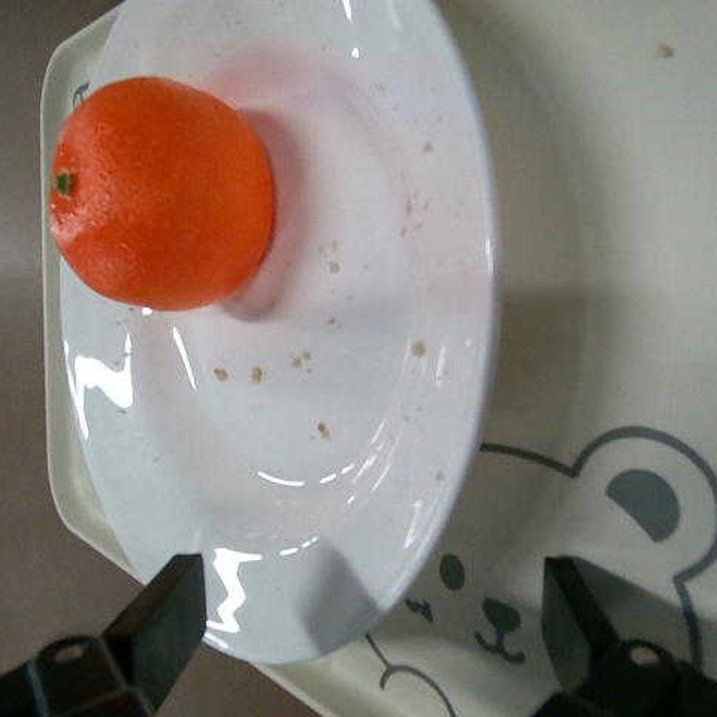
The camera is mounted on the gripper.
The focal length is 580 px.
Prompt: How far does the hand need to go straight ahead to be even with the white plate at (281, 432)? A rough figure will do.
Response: Approx. 3cm.

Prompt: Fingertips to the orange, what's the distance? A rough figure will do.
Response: Approx. 12cm.

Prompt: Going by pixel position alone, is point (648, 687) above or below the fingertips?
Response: Below.

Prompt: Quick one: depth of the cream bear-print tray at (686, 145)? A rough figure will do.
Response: Approx. 12cm.

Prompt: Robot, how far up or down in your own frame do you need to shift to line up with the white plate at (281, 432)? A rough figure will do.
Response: Up: 3cm.

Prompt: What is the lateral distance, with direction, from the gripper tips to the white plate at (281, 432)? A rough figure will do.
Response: Left: 3cm.

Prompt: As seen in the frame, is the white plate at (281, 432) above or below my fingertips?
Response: Above.

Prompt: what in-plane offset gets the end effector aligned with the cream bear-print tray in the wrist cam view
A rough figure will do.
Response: Right: 7cm, then up: 11cm.

